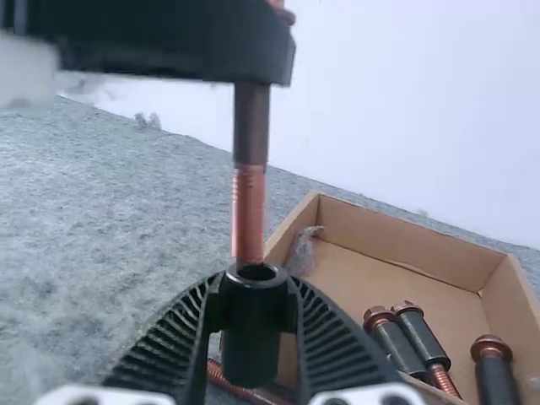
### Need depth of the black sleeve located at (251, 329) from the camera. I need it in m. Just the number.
0.115

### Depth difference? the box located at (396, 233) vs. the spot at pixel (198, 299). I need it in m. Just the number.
0.204

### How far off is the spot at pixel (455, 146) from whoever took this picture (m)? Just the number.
0.404

